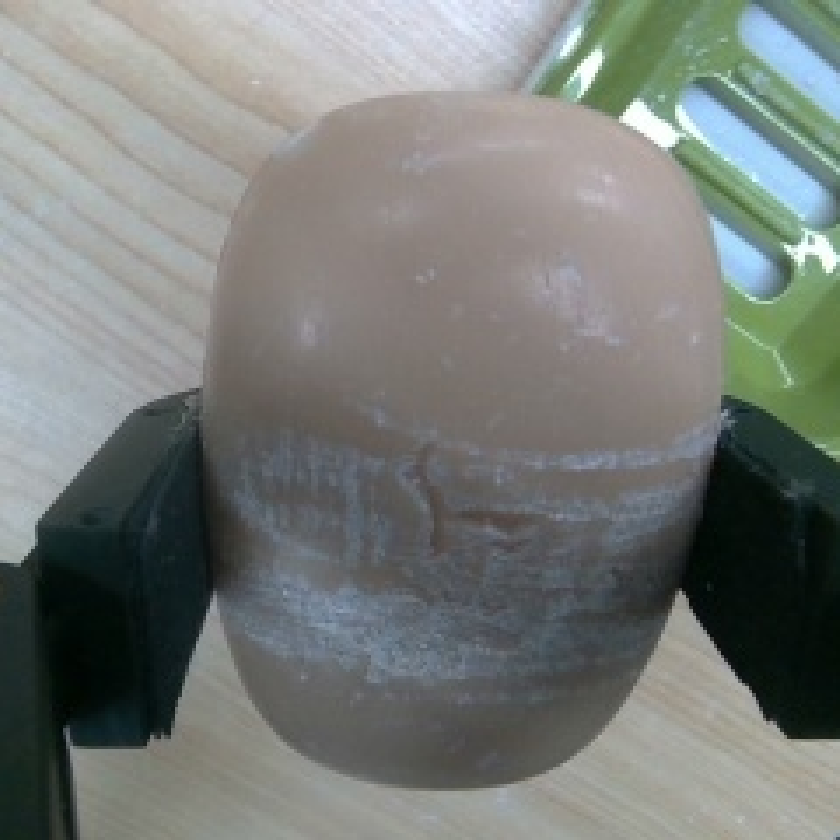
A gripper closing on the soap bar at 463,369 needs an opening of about 5.5cm.
